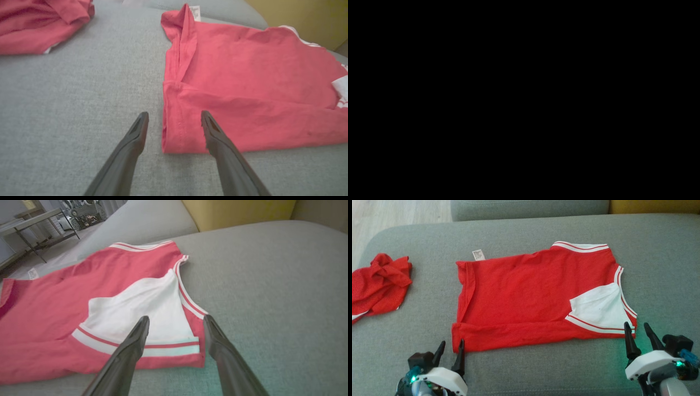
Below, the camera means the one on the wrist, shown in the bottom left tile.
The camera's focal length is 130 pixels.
1. Estimate depth: the spot at pixel <160, 322>. Report lengths in inches. Return JSON.
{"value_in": 6.3}
2. Estimate depth: the spot at pixel <288, 355>. Report lengths in inches. Return JSON.
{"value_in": 5.0}
3. Estimate depth: the spot at pixel <296, 261>. Report lengths in inches. Return JSON.
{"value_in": 8.1}
4. Estimate depth: the spot at pixel <182, 272>. Report lengths in inches. Return JSON.
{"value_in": 9.0}
5. Estimate depth: the spot at pixel <144, 374>. Report lengths in inches. Return JSON.
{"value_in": 5.5}
6. Estimate depth: the spot at pixel <169, 220>. Report lengths in inches. Return JSON.
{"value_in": 22.7}
7. If I drew a straight line from the spot at pixel <182, 272> to the spot at pixel <288, 355>, how long would it be? Report lengths in inches. Return JSON.
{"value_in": 7.0}
8. Give me the range from the camera to the spot at pixel <287, 339>. Report lengths in inches. Return JSON.
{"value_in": 5.4}
